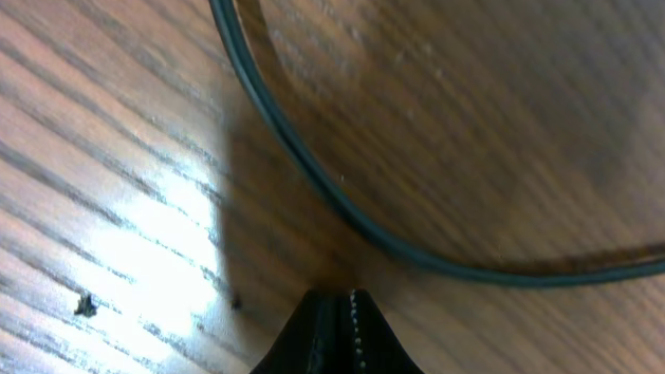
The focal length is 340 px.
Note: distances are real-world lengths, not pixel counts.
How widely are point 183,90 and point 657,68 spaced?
0.394 ft

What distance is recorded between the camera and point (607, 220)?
0.325 feet

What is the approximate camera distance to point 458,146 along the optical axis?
89 millimetres

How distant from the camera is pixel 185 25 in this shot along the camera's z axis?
0.07m

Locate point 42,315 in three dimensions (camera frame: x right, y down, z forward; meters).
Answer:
(-0.075, 0.033, 0.089)

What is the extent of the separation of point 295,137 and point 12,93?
0.06m

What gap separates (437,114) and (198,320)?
0.08 metres

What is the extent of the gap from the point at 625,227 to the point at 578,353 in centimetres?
4.5

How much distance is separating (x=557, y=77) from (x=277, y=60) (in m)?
0.07

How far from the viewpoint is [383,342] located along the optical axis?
0.212 ft

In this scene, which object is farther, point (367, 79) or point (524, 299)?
point (524, 299)

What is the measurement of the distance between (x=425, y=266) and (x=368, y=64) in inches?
2.24

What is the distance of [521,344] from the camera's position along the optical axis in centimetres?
10.8

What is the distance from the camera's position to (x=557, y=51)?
3.34 inches

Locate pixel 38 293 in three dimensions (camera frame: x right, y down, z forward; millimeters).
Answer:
(-75, 27, 88)

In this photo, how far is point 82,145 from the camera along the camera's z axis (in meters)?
0.08

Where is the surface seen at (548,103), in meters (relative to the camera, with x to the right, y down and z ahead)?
(0.056, -0.022, 0.088)

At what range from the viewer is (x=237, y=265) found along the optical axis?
0.299ft

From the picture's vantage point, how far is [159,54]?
7.6 centimetres
